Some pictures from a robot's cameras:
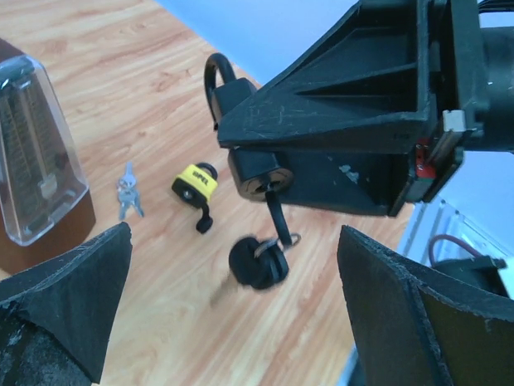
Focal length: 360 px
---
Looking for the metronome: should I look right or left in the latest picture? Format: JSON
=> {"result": "left"}
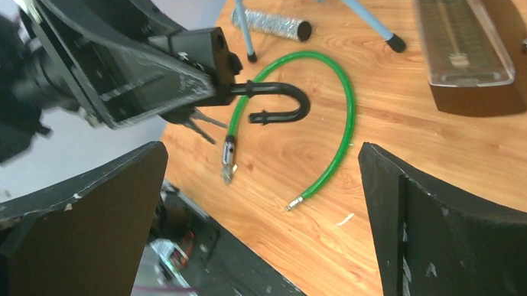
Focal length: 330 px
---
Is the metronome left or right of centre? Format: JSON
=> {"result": "right"}
